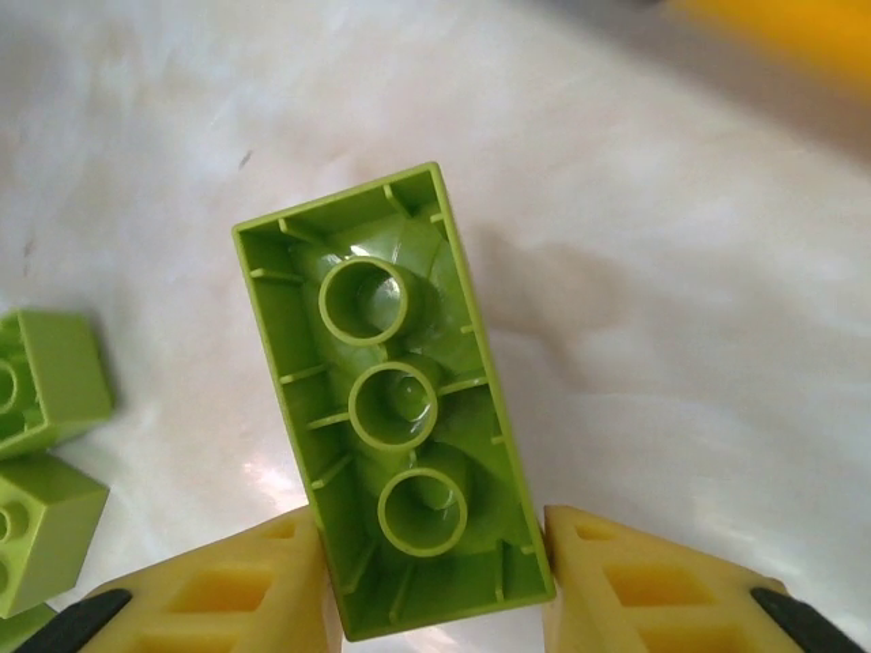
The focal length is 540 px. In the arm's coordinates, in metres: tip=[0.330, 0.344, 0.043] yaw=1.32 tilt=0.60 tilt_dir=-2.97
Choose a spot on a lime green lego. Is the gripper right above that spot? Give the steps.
Lime green lego: at (395, 395)
Going straight down, the gripper lands at: (439, 534)
Offset right in the picture ~ -0.005 m
Offset up in the picture ~ 0.024 m
Picture right, in the arm's axes = (cos(yaw), sin(yaw)) = (cos(1.32), sin(1.32)) = (0.248, 0.969)
Picture up, in the arm's axes = (-sin(yaw), cos(yaw)) = (-0.969, 0.248)
Move = offset right * picture right + offset up * picture up = -0.005 * (0.248, 0.969) + 0.024 * (-0.969, 0.248) = (-0.024, 0.001) m
Target = tip + move = (0.330, 0.344) + (-0.024, 0.001) = (0.306, 0.345) m
Distance to move = sqrt((-0.024)**2 + 0.001**2) = 0.024 m
Lined up (within 0.02 m)? 0.024 >= 0.02, so no
